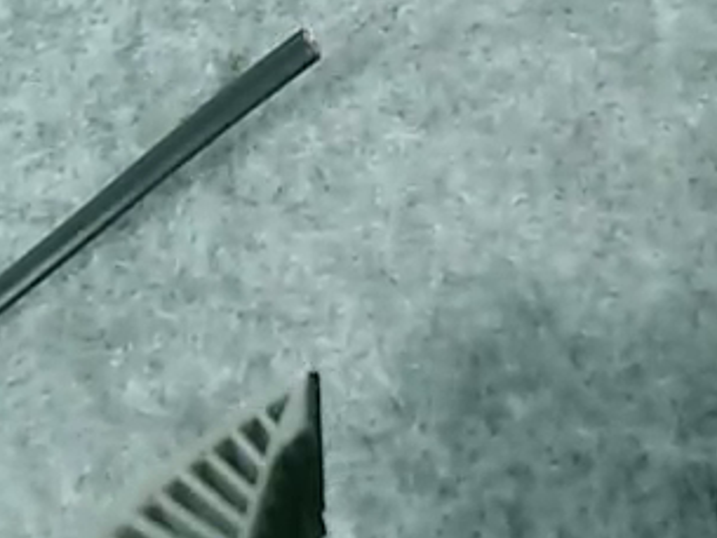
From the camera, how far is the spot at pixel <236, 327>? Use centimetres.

15.2 cm

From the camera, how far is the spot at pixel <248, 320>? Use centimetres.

15.1 cm

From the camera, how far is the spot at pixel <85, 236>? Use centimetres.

15.7 cm

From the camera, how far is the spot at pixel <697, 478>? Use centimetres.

13.1 cm

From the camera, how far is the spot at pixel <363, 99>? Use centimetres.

15.3 cm

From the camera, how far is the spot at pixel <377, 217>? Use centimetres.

14.9 cm

